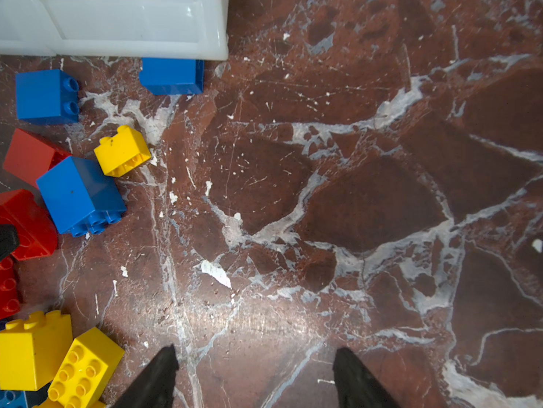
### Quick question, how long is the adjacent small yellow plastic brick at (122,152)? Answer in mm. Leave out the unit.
35

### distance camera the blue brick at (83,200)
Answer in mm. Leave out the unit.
162

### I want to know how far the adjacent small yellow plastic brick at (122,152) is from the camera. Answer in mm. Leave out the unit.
174

